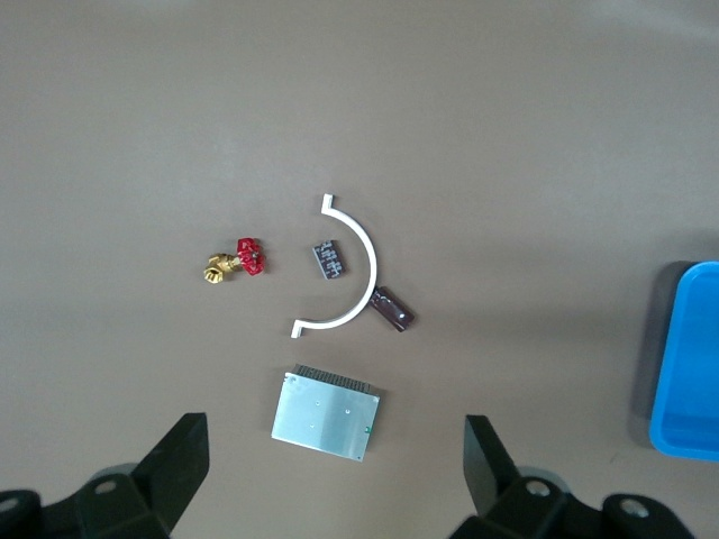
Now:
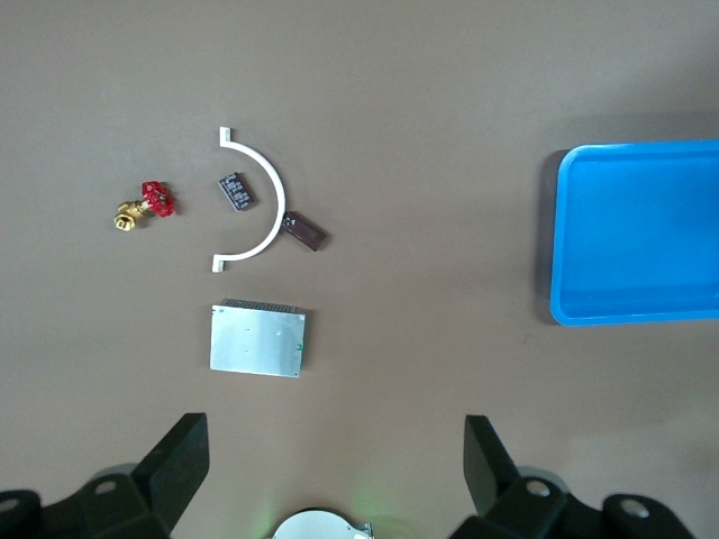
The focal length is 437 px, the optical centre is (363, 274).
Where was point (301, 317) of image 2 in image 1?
[375, 399]
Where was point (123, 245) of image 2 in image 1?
[206, 296]
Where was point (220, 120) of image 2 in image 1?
[325, 186]
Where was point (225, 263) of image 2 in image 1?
[304, 329]
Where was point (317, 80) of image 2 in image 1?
[429, 158]
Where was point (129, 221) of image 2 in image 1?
[218, 275]
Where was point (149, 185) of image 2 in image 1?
[245, 243]
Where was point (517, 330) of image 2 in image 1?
[606, 447]
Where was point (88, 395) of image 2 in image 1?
[142, 440]
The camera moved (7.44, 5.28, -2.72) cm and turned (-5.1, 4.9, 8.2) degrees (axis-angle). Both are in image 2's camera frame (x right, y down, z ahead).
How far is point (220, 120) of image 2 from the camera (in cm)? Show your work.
Match in image 1: (325, 186)
Lens distortion: small
Corrected for the turn = (325, 186) rotated by (5.1, -4.9, -8.2) degrees = (270, 153)
Disparity in x = 270 − 220 = 50 px
Pixels from centre = 270 − 363 = -93 px
Depth = (focal length × move right − pixels from centre × move ahead) / disparity = (437 × 7.44 − (-93) × (-2.72)) / 50 = (3251.28 − 252.96) / 50 = 2998.32 / 50 = 60.0 cm
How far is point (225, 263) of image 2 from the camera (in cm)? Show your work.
Match in image 1: (304, 329)
Lens distortion: small
Corrected for the turn = (304, 329) rotated by (5.1, -4.9, -8.2) degrees = (272, 301)
Disparity in x = 272 − 225 = 47 px
Pixels from centre = 272 − 363 = -91 px
Depth = (focal length × move right − pixels from centre × move ahead) / disparity = (437 × 7.44 − (-91) × (-2.72)) / 47 = (3251.28 − 247.52) / 47 = 3003.76 / 47 = 63.9 cm
